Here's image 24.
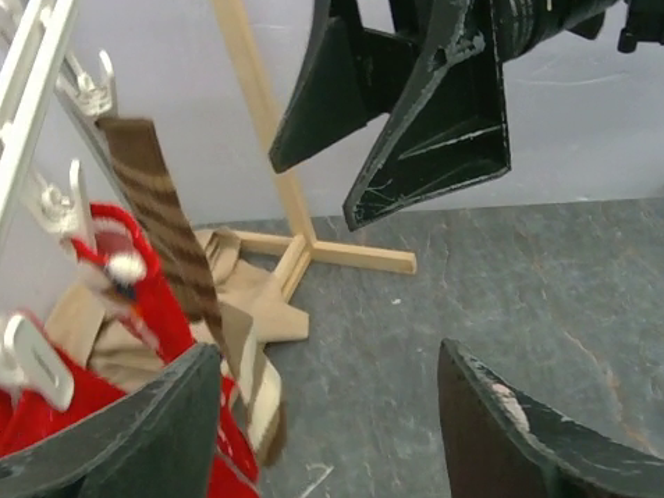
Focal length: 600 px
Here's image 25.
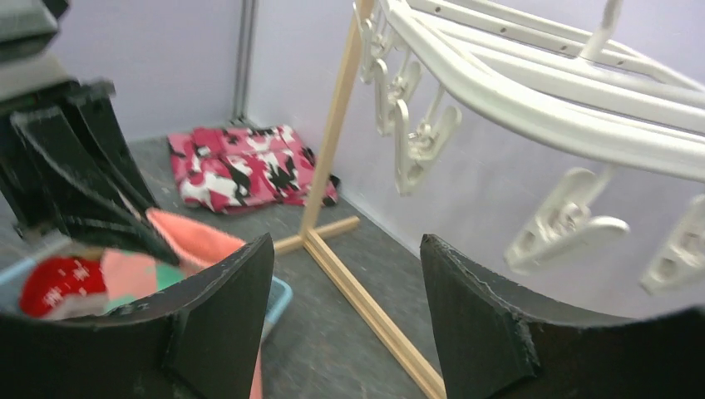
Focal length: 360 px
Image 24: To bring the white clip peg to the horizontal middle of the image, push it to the right.
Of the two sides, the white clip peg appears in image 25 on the right.
